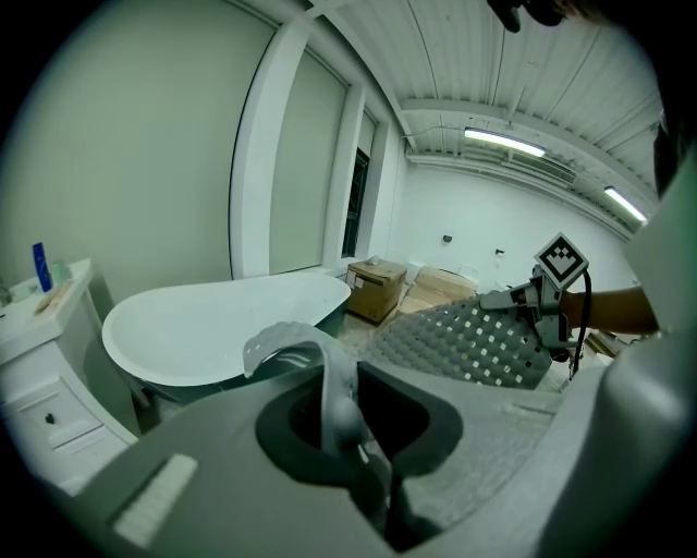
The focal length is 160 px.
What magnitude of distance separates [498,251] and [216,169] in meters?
3.679

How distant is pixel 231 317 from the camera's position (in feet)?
2.526

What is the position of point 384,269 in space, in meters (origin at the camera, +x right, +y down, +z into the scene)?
(0.338, -0.104, 1.577)

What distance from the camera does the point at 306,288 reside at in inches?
44.68

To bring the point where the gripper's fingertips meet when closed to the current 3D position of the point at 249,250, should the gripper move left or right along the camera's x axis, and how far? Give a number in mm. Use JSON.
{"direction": "left", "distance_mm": 626}

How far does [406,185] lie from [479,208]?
1352 mm

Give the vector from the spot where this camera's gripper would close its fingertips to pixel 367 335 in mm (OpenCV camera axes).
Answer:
(116, 337, 1026)

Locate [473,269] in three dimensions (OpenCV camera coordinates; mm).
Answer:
(2068, -180, 2399)

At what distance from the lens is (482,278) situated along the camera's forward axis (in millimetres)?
2488

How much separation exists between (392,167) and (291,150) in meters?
1.667

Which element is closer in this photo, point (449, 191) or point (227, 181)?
point (227, 181)

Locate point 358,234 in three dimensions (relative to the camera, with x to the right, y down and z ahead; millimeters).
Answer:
(121, -638, 2256)

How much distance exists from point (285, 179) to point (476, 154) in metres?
2.954

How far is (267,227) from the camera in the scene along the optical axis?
96.9 cm

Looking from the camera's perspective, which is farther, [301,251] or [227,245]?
[301,251]

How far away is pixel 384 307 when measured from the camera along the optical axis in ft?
4.844

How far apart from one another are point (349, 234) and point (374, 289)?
109.5 cm

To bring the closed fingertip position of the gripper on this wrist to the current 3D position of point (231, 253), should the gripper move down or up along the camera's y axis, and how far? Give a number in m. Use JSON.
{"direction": "up", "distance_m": 0.231}

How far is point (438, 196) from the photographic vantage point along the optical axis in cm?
251.9

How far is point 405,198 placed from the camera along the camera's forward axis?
2762 mm

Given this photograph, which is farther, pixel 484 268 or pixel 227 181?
pixel 484 268

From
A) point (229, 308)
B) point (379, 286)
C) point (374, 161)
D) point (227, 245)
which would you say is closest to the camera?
point (229, 308)

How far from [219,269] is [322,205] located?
3.507 feet

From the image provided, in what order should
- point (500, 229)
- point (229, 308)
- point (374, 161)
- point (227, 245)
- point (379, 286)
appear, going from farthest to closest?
point (500, 229), point (374, 161), point (379, 286), point (227, 245), point (229, 308)

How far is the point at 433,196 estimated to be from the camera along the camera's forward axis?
8.366ft

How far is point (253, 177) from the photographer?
0.781 m

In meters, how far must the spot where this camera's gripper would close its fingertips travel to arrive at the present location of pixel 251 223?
1.049
